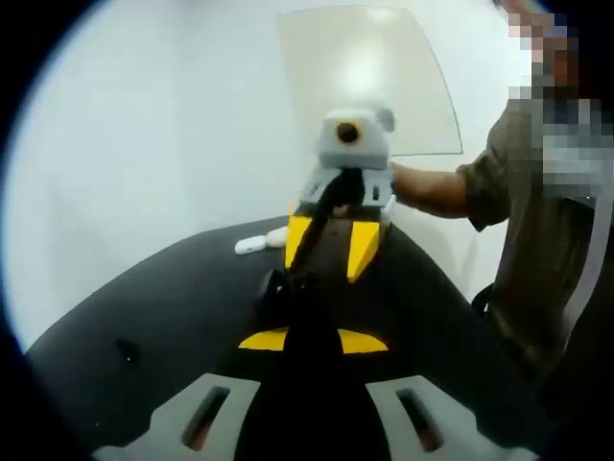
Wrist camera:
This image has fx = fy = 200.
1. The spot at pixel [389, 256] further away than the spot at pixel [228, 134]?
No
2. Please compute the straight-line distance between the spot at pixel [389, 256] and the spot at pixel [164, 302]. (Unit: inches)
About 11.7 inches
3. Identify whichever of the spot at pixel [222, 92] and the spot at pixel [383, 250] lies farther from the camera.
The spot at pixel [222, 92]
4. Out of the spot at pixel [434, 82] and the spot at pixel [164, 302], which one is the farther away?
The spot at pixel [434, 82]
